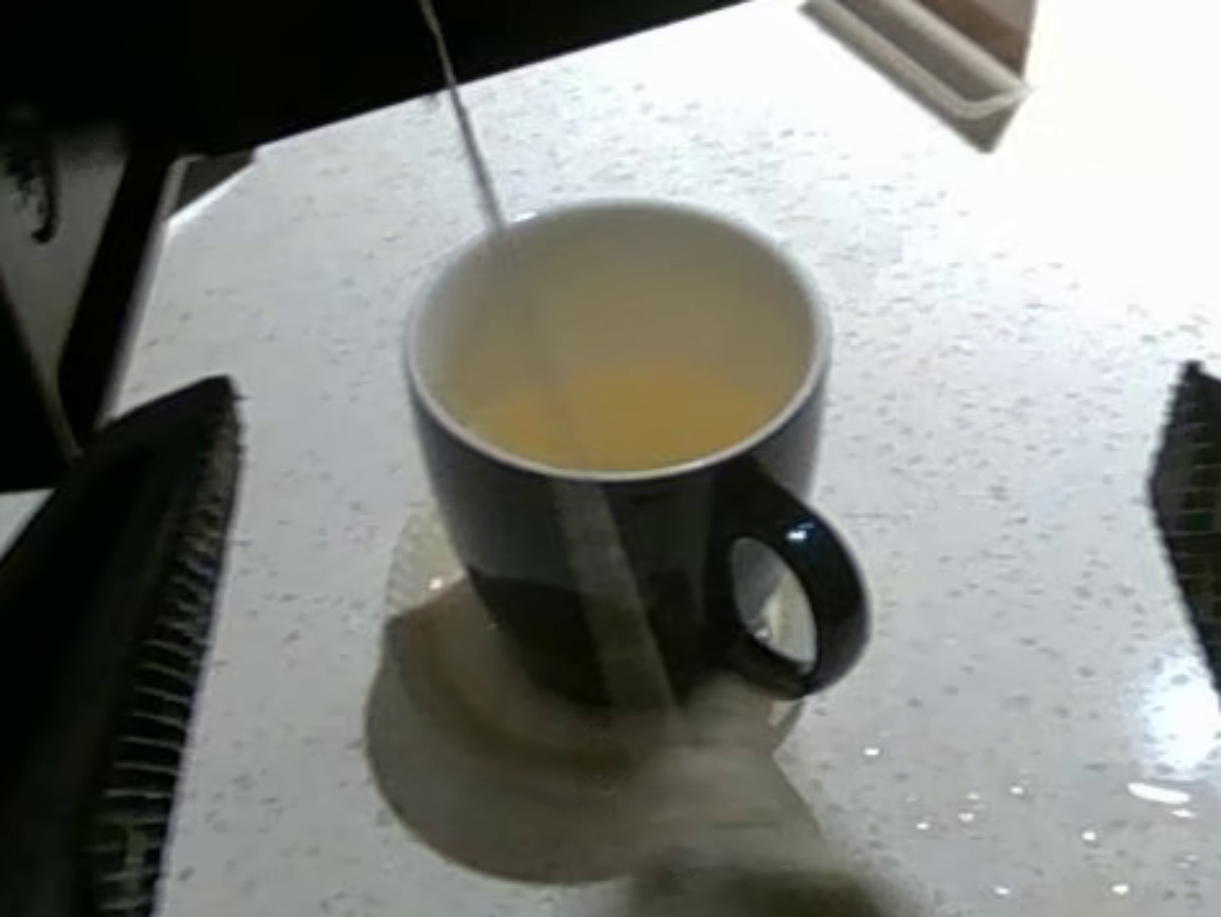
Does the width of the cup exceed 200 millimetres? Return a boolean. false
